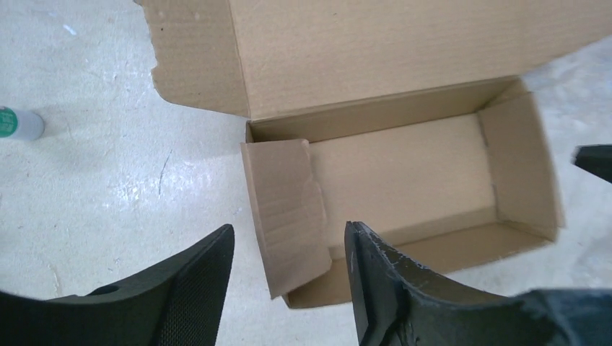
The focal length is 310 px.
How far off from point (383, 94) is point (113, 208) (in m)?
0.20

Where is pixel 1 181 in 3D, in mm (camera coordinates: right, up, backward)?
(-209, -4, -207)

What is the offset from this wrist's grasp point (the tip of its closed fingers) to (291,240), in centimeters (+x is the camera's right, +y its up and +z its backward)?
(-0.4, -1.4, -3.4)

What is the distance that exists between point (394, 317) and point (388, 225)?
170mm

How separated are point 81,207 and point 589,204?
15.68 inches

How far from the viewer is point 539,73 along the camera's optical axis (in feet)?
0.82

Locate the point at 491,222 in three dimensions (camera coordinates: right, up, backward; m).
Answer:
(0.144, -0.037, -0.245)

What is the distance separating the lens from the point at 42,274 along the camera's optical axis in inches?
8.36

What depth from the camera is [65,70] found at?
0.686ft

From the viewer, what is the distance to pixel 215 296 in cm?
11.4

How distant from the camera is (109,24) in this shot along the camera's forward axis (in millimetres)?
211

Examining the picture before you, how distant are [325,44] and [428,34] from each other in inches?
2.40

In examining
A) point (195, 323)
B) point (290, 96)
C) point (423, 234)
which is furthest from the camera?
point (423, 234)

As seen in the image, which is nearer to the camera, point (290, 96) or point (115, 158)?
point (290, 96)

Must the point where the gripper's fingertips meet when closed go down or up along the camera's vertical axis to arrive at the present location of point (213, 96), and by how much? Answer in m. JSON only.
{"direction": "up", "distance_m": 0.062}

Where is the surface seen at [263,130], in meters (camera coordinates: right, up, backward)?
(-0.027, 0.026, -0.178)

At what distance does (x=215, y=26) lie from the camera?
151mm

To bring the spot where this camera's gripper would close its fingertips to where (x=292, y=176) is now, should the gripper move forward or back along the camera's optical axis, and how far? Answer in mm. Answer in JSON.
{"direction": "forward", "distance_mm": 41}

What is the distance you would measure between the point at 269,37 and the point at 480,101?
0.16 m

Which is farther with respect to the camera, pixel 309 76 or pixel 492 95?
pixel 492 95

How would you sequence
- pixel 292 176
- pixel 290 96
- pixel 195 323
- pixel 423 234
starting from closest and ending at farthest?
pixel 195 323 → pixel 290 96 → pixel 292 176 → pixel 423 234

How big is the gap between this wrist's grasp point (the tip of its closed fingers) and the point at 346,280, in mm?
75

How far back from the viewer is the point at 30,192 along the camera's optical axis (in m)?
0.21

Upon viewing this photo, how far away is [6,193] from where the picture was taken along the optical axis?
20.8 centimetres

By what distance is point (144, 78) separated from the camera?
0.21m

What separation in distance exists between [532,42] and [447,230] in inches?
5.47

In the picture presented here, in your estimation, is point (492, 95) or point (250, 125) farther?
point (492, 95)
